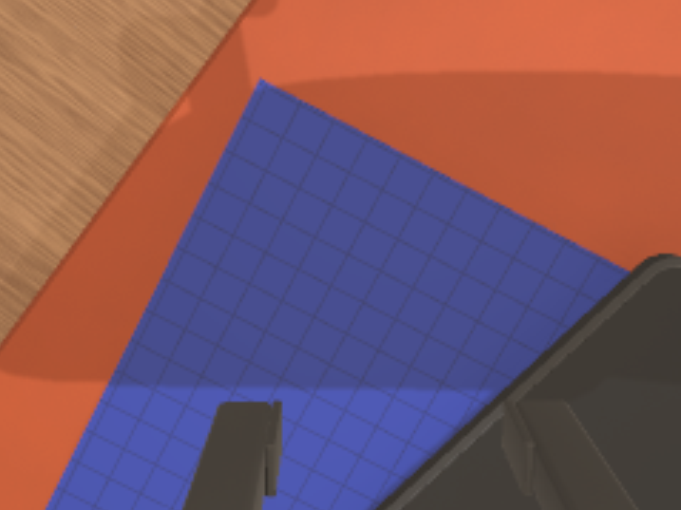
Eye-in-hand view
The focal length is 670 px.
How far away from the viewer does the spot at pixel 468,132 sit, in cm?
18.3

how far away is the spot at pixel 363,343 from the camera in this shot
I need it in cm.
19.6

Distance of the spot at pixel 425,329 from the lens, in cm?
19.5

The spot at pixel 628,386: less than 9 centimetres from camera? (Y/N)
N

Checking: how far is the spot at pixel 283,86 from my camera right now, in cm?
18.1

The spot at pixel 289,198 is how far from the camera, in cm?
18.6

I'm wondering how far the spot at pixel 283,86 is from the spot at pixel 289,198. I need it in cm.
3.1

